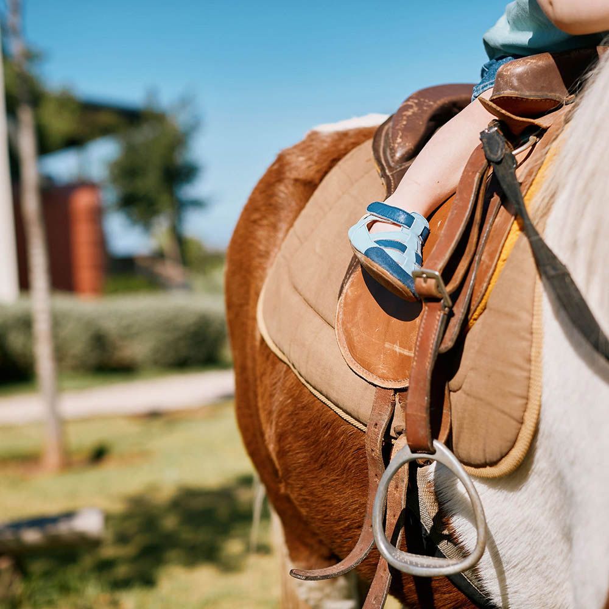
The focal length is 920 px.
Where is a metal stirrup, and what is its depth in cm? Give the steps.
Location: (417, 559)
Edge pixels: (422, 453), (433, 576)
Apparent span = sqrt((433 - 422)^2 + (576 - 453)^2) = 123 px
True span: about 13.4 cm
Distance from the camera = focal length * true span / apparent span = 920 * 13.4 / 123 = 100.2 cm
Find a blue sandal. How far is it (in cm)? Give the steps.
Location: (390, 247)
Edge pixels: (377, 201), (407, 299)
Apparent span = sqrt((407 - 377)^2 + (299 - 201)^2) = 102 px
True span: about 11.6 cm
Distance from the camera = focal length * true span / apparent span = 920 * 11.6 / 102 = 104.6 cm
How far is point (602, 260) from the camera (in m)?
0.884
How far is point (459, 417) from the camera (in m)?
0.978
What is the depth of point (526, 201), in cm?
96.5
